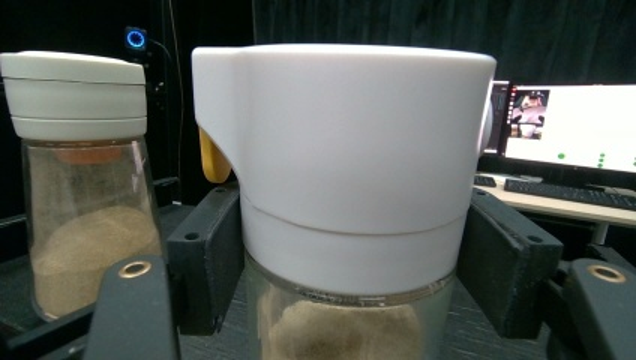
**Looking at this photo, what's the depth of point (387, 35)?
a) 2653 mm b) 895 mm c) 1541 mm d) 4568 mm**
a

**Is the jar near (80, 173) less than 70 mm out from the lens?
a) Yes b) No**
b

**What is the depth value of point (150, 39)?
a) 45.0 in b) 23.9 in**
a

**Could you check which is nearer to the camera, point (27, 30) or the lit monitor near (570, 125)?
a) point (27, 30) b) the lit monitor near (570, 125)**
a

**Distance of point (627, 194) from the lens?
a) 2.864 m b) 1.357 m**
b

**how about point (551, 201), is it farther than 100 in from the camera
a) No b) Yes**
a

